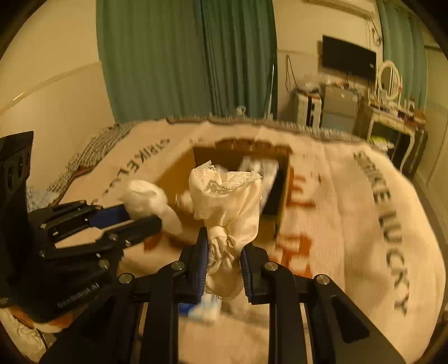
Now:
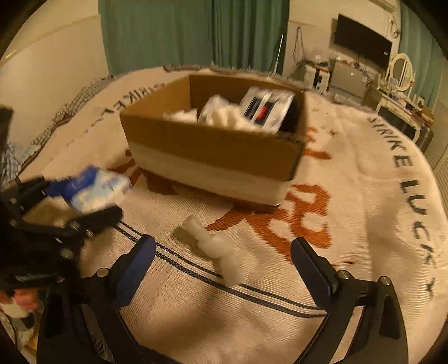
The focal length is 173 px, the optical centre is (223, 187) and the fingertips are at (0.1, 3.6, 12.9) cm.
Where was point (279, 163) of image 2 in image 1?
[264, 232]
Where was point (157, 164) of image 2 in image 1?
[178, 232]
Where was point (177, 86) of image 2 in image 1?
[184, 160]
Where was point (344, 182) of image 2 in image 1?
[327, 226]
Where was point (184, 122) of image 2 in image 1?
[191, 208]
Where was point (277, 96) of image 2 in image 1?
[264, 168]
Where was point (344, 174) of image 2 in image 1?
[327, 218]
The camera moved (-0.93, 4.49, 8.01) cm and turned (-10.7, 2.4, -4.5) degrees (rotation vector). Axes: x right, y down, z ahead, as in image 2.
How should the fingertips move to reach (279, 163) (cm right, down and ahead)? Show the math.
Same point in image 1: (264, 232)
Lens distortion: too large to triangulate
Depth by eye ≈ 14.7 cm
Right of the camera ≈ 5.0 cm
Down from the camera ≈ -2.2 cm
Offset = (right, down, depth) - fingertips = (5.0, -2.2, 14.7) - (0.1, 3.6, 12.9) = (4.9, -5.8, 1.8) cm
Would the fingertips close on that exact spot? no
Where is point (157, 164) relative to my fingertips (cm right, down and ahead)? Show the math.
Same point in image 1: (178, 232)
Lens distortion: too large to triangulate
Depth by eye ≈ 20.6 cm
Right of the camera ≈ -8.4 cm
Down from the camera ≈ -2.9 cm
Offset = (right, down, depth) - fingertips = (-8.4, -2.9, 20.6) - (0.1, 3.6, 12.9) = (-8.5, -6.5, 7.7) cm
Would the fingertips close on that exact spot? no
